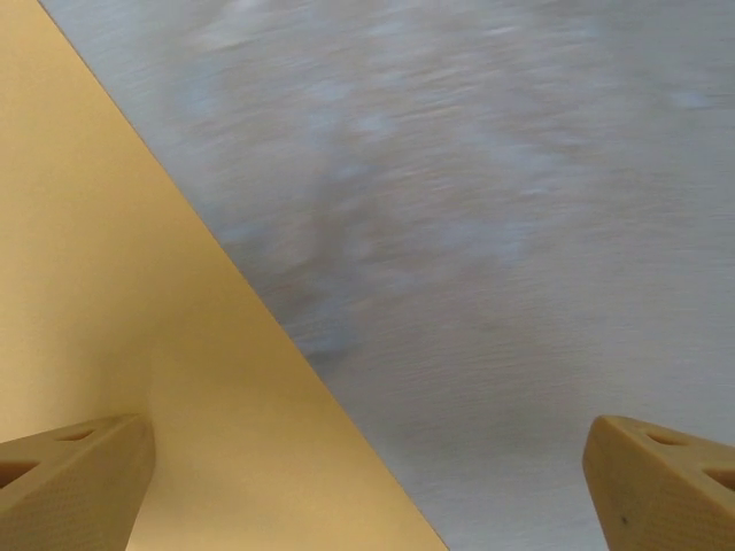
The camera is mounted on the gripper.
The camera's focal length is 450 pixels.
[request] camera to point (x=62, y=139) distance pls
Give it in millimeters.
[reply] About 85 mm from the camera.
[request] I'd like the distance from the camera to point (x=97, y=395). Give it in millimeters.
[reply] Looks like 93 mm.
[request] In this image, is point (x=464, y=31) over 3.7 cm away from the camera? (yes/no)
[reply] Yes.
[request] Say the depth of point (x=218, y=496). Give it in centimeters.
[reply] Around 9.7 cm.
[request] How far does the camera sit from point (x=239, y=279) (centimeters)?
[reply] Estimated at 9.2 cm.
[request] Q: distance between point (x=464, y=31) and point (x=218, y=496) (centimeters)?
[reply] Around 10.9 cm, point to point.
